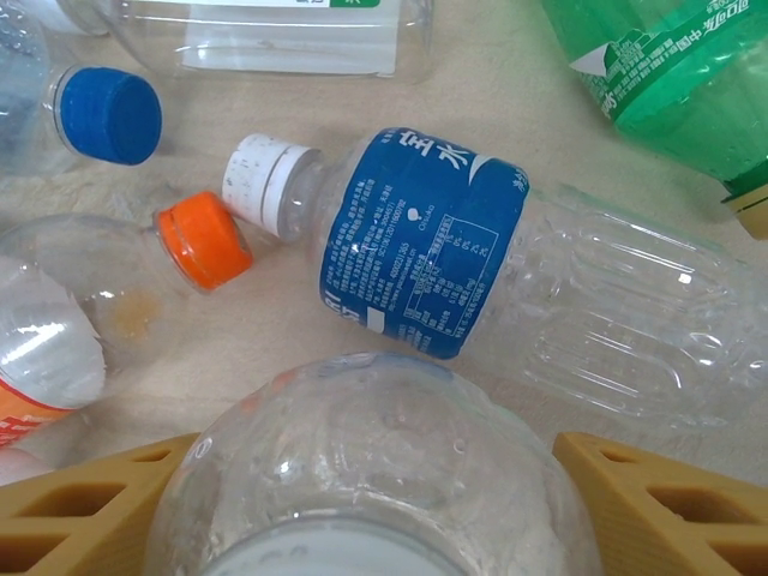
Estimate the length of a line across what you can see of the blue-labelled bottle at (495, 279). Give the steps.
Physical span ≈ 5.0 cm
Opposite edges: (468, 355), (529, 186)
Span in pixels = √((529 - 468)² + (355 - 186)²) = 180 px
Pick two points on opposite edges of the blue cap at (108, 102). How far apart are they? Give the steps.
Physical span ≈ 3.1 cm
Opposite edges: (94, 159), (117, 70)
Span in pixels = √((117 - 94)² + (159 - 70)²) = 92 px
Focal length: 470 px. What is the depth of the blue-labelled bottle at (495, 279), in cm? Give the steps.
Distance = focal length × physical span / span in pixels = 470 × 5.0 / 180 = 13.1 cm
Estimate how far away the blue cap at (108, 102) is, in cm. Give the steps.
Distance = focal length × physical span / span in pixels = 470 × 3.1 / 92 = 15.8 cm
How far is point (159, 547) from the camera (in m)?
0.067
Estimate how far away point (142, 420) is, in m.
0.180
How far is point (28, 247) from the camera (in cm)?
14.7
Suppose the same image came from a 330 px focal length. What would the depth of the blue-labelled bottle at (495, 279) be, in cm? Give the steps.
Distance = focal length × physical span / span in pixels = 330 × 5.0 / 180 = 9.2 cm
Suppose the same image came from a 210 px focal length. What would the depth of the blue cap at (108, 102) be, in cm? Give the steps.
Distance = focal length × physical span / span in pixels = 210 × 3.1 / 92 = 7.1 cm
